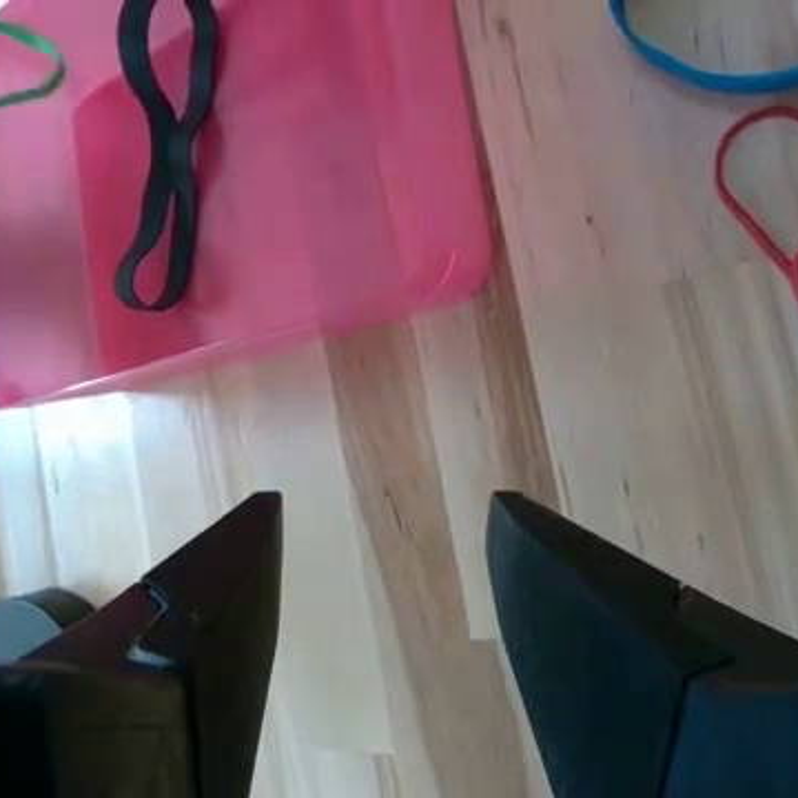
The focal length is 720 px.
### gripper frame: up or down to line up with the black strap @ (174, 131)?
Up.

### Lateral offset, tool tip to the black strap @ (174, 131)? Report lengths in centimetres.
Left: 8.9 centimetres.

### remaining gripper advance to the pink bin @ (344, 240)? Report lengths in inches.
8.2 inches.

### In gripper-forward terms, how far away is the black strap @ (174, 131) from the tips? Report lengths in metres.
0.275 metres.

